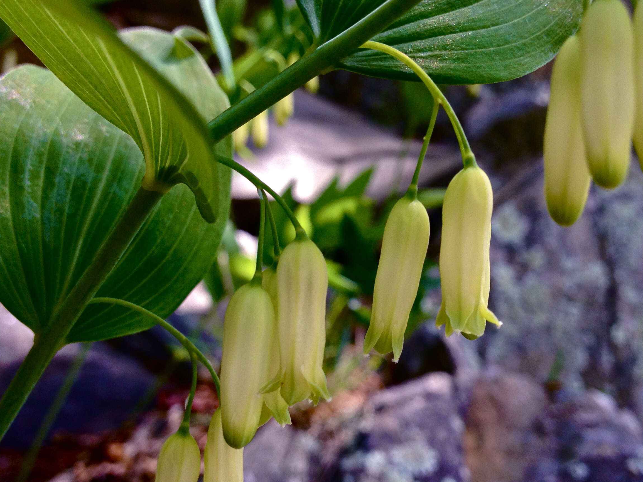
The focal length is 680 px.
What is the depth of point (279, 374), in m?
0.077
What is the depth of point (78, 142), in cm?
9.9
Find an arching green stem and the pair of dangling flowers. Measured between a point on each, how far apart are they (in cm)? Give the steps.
Arching green stem: at (32, 368), depth ≈ 8.4 cm
Pair of dangling flowers: at (453, 263), depth ≈ 7.7 cm
Difference across the image ≈ 5.3 cm
Depth difference = 8.4 - 7.7 = 0.7 cm
Distance = √(difference across the image² + depth difference²) = √(5.3² + 0.7²) = 5.3 cm
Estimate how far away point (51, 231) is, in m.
0.094
